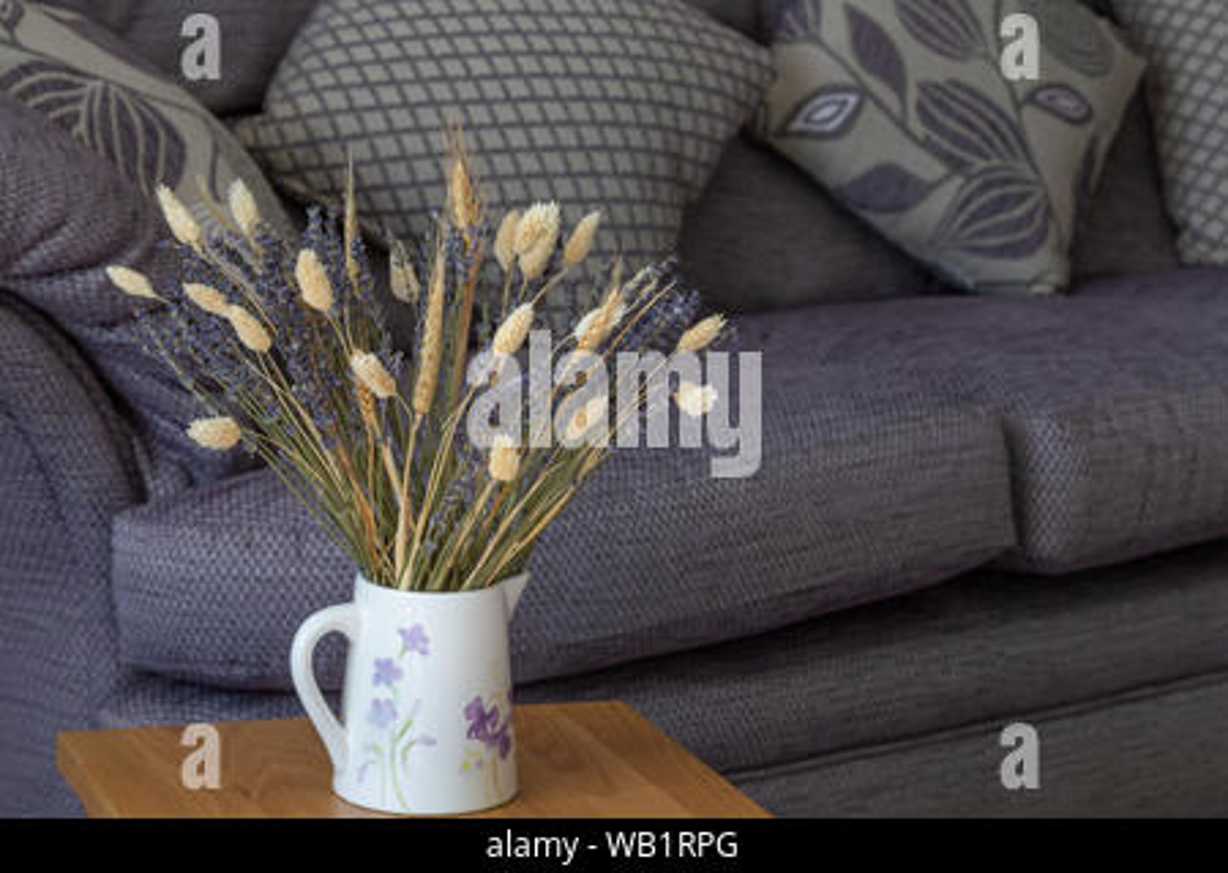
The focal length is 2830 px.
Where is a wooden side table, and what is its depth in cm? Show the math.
Pixel: (298, 773)
Opposite edges: (64, 773), (757, 806)
Size in the image = √((757 − 64)² + (806 − 773)²) = 694 px
Actual size ≈ 44.0 cm
Depth = focal length × actual size / size in the image = 2830 × 44.0 / 694 = 179.4 cm
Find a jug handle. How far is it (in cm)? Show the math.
Pixel: (309, 680)
Opposite edges: (323, 609), (337, 770)
Size in the image = √((337 − 323)² + (770 − 609)²) = 162 px
Actual size ≈ 9.9 cm
Depth = focal length × actual size / size in the image = 2830 × 9.9 / 162 = 172.9 cm
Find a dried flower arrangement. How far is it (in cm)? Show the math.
Pixel: (388, 405)
Opposite edges: (115, 285), (705, 410)
Size in the image = √((705 − 115)² + (410 − 285)²) = 603 px
Actual size ≈ 36.5 cm
Depth = focal length × actual size / size in the image = 2830 × 36.5 / 603 = 171.3 cm
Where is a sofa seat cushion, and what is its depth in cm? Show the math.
Pixel: (623, 533)
Opposite edges: (124, 615), (1000, 476)
Size in the image = √((1000 − 124)² + (615 − 476)²) = 887 px
Actual size ≈ 70.5 cm
Depth = focal length × actual size / size in the image = 2830 × 70.5 / 887 = 224.9 cm
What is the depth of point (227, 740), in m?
1.835
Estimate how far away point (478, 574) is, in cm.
172.0
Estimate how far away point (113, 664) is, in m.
2.227
